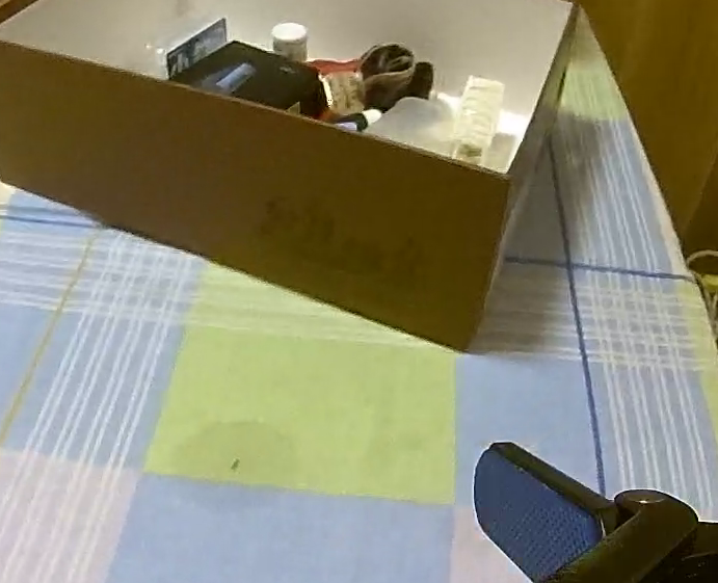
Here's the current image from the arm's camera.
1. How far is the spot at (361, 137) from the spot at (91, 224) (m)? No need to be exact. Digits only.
0.21
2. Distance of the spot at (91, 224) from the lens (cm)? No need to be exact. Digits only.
47
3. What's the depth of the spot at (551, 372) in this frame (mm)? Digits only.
415
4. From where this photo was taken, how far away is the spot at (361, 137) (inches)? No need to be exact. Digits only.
14
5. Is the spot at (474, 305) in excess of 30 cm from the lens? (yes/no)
yes
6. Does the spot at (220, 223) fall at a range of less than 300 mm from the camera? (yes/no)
no
